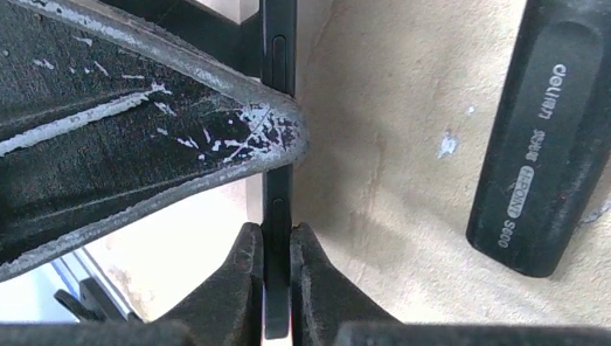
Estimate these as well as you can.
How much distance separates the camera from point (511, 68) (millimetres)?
Looks like 118 millimetres.

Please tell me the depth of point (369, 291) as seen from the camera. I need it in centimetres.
Roughly 18.6 centimetres from the viewpoint.

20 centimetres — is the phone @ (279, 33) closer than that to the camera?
yes

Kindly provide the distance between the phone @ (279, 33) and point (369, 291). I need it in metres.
Around 0.111 metres.

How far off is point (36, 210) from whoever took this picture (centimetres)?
It's about 10.2 centimetres away.

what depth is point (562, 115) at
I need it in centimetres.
Depth: 11.0 centimetres.

